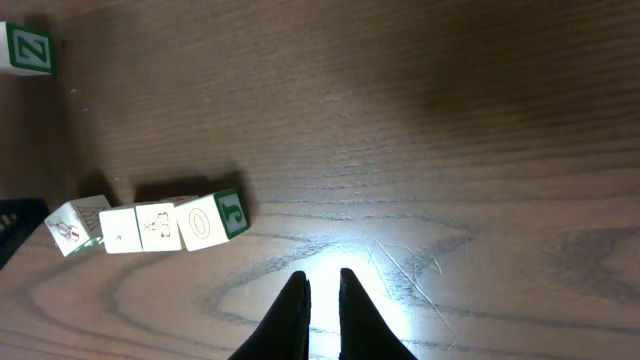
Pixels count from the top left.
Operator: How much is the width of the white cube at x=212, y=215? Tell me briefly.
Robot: Looks like 29 millimetres.
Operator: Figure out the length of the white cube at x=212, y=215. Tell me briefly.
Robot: around 41 millimetres
